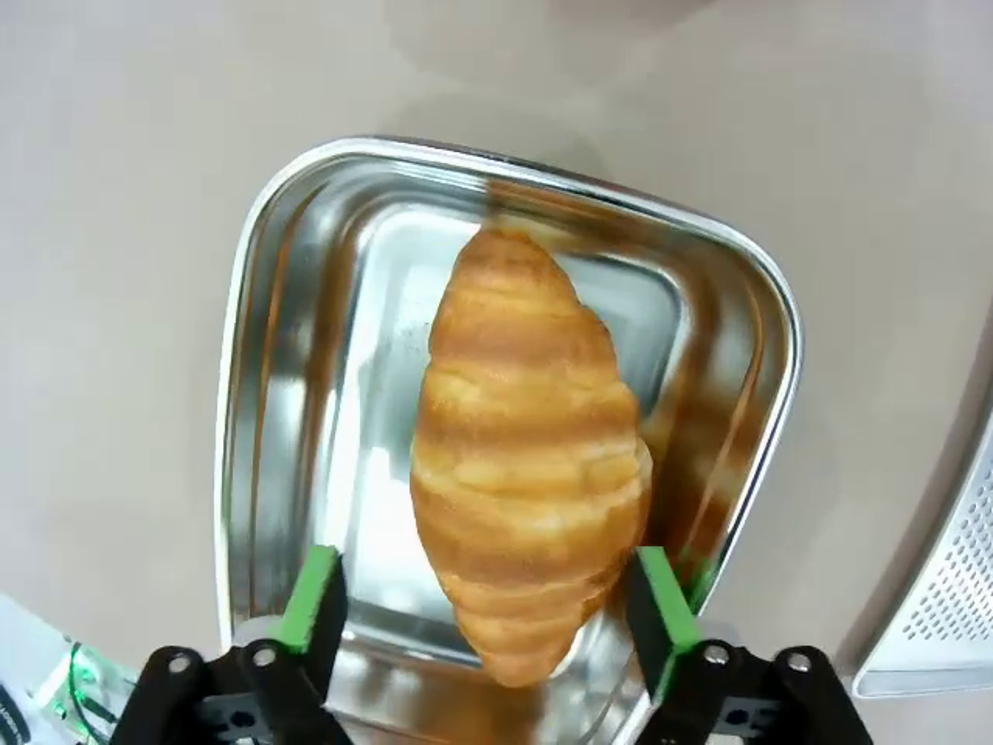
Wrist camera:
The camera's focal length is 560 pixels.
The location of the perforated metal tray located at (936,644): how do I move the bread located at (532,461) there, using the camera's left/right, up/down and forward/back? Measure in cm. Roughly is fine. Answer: right: 21, down: 11, forward: 8
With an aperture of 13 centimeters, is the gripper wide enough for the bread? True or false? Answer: true
